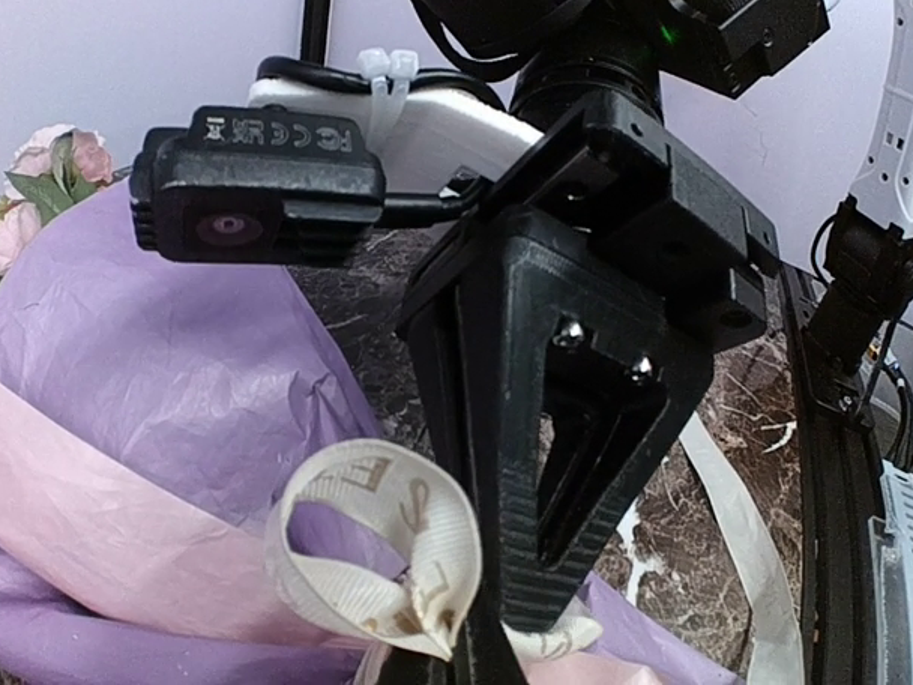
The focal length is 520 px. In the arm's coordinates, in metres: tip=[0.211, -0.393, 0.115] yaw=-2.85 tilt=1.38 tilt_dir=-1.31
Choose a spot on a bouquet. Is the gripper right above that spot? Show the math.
Bouquet: at (63, 165)
Where the gripper would land: (451, 599)
Gap right in the picture ≈ -0.212 m
Gap up in the picture ≈ 0.187 m
Picture right, in the arm's axes = (cos(yaw), sin(yaw)) = (cos(-2.85), sin(-2.85)) = (-0.958, -0.287)
Picture up, in the arm's axes = (-sin(yaw), cos(yaw)) = (0.287, -0.958)
Move = gap right × picture right + gap up × picture up = -0.212 × (-0.958, -0.287) + 0.187 × (0.287, -0.958) = (0.257, -0.118) m
New position = tip + move = (0.211, -0.393) + (0.257, -0.118) = (0.468, -0.511) m
Distance to move = √(0.257² + (-0.118)²) = 0.283 m
Lined up (within 0.02 m)? 0.283 ≥ 0.02, so no
